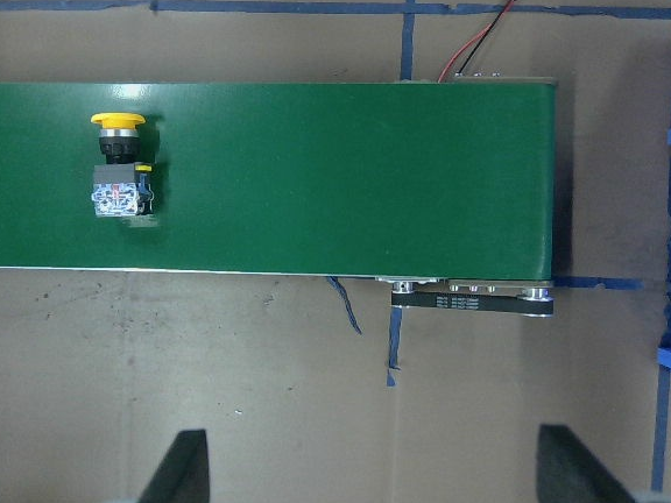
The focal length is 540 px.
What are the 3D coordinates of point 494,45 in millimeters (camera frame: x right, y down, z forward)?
(140, -181, 477)

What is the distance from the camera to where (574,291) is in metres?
0.484

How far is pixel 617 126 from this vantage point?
474mm

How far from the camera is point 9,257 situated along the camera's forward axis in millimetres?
436

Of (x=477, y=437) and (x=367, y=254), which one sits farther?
(x=477, y=437)

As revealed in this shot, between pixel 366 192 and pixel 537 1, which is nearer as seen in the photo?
pixel 366 192

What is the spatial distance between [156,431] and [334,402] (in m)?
0.171

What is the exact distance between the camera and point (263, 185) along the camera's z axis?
42.1 centimetres

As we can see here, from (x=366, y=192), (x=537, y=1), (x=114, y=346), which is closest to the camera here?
(x=366, y=192)

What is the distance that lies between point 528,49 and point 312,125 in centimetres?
21.2

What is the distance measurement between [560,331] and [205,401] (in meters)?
0.331

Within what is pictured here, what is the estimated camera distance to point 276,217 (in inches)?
16.59

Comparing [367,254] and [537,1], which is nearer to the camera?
[367,254]

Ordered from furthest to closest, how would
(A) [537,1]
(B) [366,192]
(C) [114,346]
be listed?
(C) [114,346] → (A) [537,1] → (B) [366,192]

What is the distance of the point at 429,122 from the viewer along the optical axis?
1.349ft

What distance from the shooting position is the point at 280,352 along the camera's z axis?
50.0 centimetres

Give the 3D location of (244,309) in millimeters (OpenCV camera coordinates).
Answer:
(-85, 53, 500)

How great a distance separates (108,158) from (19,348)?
22.7 centimetres

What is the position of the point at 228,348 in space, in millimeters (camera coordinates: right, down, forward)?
(-99, 90, 502)

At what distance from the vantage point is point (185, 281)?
0.501 metres

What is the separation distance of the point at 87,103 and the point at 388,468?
1.343ft

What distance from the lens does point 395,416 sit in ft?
1.633

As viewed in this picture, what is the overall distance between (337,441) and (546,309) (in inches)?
8.87
